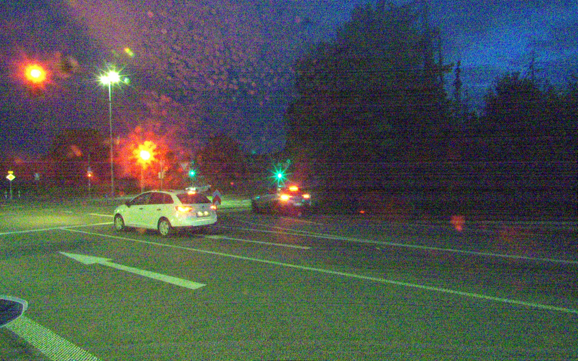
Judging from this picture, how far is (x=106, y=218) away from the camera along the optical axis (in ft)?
46.3

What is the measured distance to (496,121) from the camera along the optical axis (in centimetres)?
1948

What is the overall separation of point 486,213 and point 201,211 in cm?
1353

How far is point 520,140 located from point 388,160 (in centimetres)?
684

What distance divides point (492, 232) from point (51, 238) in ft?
46.5

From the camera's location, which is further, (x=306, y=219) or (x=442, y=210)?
(x=442, y=210)

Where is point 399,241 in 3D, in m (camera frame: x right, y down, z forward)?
(3.23, 1.56, 8.70)

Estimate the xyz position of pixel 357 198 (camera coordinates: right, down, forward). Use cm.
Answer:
(490, 83, 2117)

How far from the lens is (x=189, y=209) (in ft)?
29.2

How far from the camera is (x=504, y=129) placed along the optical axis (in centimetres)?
1752

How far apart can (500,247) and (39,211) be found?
77.4 feet

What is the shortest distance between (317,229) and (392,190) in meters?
9.15

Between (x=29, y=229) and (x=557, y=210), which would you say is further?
(x=557, y=210)

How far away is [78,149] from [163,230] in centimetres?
5074

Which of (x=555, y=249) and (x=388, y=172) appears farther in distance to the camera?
(x=388, y=172)

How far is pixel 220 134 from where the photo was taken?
228ft

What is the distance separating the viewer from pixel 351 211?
19.1 metres

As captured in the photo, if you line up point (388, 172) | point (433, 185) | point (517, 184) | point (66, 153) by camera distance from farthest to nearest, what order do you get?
point (66, 153) → point (388, 172) → point (433, 185) → point (517, 184)

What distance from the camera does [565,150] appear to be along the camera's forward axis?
1345 centimetres

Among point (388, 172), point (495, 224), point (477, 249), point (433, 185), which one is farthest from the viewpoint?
point (388, 172)

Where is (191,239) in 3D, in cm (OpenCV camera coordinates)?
(-289, 152, 868)

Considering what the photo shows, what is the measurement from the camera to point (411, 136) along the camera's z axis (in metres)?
20.0

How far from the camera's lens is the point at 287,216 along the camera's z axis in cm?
1575
